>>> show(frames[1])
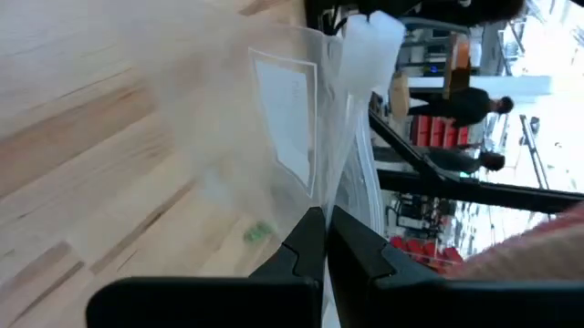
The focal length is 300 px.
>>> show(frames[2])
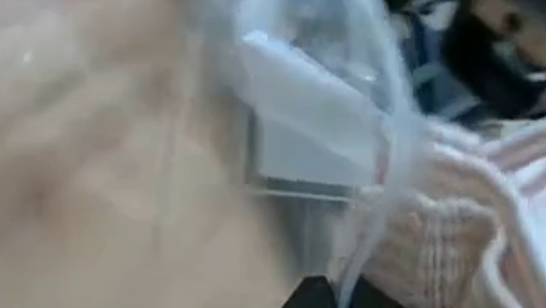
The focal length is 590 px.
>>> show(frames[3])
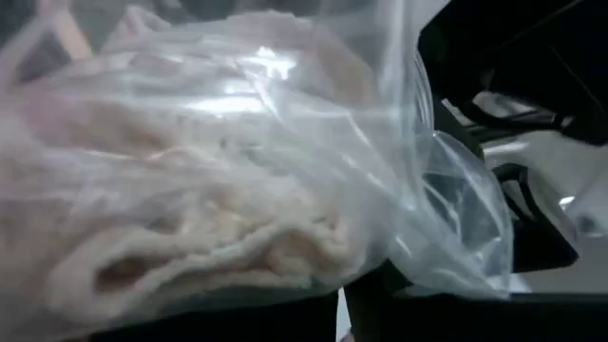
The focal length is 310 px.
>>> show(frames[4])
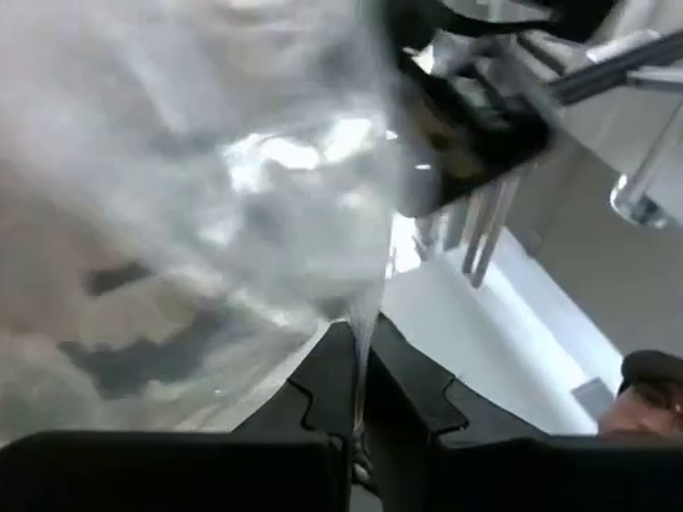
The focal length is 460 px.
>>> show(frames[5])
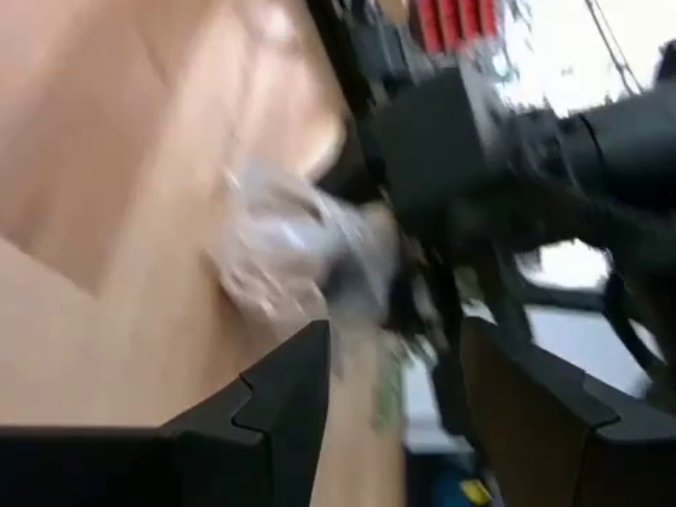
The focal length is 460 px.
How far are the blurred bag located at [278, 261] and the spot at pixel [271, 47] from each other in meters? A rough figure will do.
0.16 meters
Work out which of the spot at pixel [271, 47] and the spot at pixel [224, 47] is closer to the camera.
the spot at pixel [224, 47]
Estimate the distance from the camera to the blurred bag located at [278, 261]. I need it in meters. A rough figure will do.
0.20 meters
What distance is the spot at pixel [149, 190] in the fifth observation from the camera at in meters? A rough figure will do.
0.17 meters
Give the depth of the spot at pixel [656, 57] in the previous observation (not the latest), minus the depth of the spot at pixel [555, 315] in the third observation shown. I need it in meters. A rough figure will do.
0.58 meters
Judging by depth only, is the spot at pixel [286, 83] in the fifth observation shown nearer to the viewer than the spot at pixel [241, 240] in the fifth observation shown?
no
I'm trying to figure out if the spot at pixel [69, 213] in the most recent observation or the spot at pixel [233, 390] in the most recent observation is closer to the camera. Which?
the spot at pixel [233, 390] in the most recent observation
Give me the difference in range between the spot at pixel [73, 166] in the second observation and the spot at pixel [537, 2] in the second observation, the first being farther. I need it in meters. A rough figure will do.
0.18 meters
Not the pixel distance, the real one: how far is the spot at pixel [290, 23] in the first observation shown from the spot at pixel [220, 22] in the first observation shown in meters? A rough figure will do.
0.16 meters
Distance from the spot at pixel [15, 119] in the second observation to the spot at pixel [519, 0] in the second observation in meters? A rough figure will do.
0.25 meters
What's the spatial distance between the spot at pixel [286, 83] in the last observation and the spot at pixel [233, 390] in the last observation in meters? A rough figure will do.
0.27 meters
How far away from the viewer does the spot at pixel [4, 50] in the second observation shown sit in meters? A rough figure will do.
0.31 meters
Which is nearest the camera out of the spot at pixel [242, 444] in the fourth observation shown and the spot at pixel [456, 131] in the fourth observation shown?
the spot at pixel [242, 444] in the fourth observation shown
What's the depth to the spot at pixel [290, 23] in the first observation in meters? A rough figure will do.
0.44 meters
